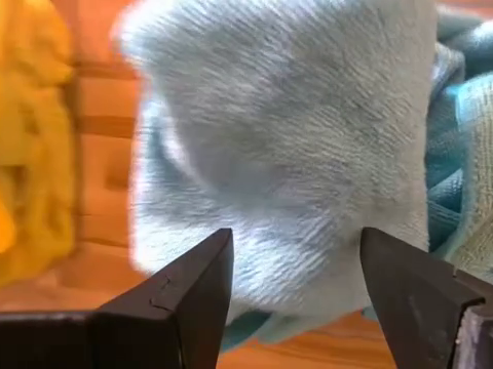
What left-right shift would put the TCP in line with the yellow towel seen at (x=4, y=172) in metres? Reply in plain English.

Seen from the wrist camera, the yellow towel is offset from the fingertips by 0.171 meters left.

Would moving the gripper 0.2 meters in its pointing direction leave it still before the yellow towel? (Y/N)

N

